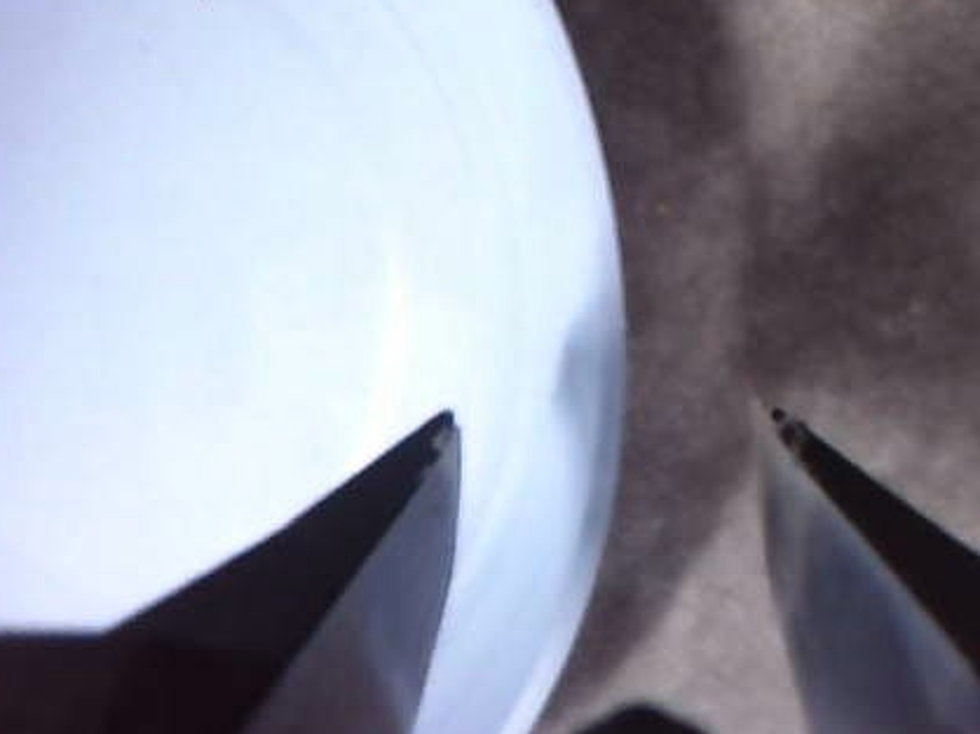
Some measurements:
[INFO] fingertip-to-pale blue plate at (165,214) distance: 89 mm
